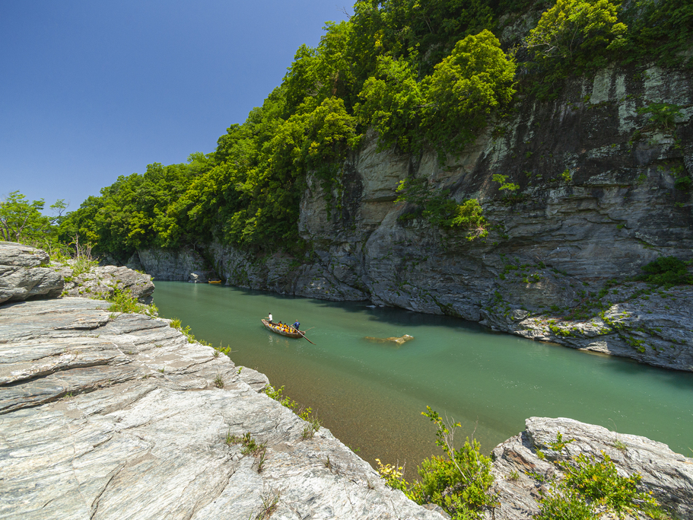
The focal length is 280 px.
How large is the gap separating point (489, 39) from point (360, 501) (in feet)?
62.6

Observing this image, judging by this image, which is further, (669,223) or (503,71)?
(503,71)

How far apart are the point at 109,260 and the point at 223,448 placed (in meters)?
62.7

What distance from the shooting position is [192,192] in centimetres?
4035

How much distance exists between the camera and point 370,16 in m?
21.9

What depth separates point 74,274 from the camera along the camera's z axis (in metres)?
12.7

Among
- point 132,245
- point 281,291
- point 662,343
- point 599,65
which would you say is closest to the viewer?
point 662,343

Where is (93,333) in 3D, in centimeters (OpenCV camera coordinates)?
(-614, 180, 731)

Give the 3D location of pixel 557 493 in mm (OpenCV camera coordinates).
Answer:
(2734, 3017, 3522)

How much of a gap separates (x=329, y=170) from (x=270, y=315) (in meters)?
13.3

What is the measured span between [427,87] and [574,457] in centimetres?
1832

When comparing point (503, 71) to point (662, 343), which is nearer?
point (662, 343)

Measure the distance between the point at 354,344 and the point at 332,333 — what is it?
2.27 meters

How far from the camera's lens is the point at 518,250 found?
14.2m

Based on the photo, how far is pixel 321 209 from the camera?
24.9 metres

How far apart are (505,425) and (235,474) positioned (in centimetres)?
674

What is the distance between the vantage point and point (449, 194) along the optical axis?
16.4 m

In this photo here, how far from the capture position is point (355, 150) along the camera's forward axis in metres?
22.0

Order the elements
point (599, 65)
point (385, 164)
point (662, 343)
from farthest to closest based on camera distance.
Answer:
1. point (385, 164)
2. point (599, 65)
3. point (662, 343)

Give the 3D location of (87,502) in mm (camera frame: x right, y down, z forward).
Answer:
(-2467, 2322, 2871)

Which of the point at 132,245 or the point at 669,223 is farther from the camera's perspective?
the point at 132,245

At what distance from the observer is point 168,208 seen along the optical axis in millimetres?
43089

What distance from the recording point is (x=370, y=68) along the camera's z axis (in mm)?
22216
